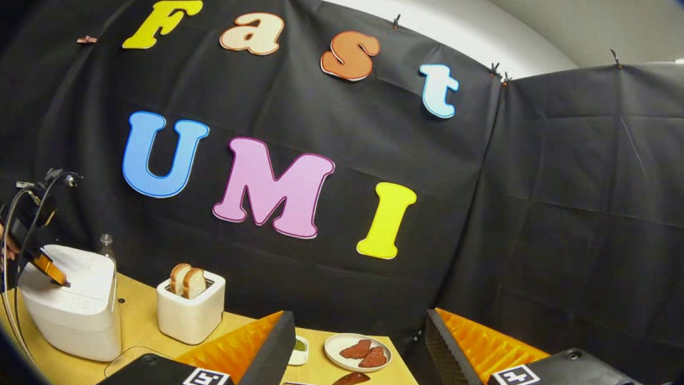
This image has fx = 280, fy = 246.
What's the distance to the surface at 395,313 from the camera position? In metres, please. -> It's about 0.937 metres away.
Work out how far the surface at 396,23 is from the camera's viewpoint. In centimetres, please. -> Its depth is about 92.5 centimetres.
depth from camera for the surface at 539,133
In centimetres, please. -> Looks like 81.3 centimetres.
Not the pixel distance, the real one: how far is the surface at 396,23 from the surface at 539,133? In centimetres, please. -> Around 78.8 centimetres, point to point.
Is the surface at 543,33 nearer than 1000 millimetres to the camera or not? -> no
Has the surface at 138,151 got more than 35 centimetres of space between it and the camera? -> yes
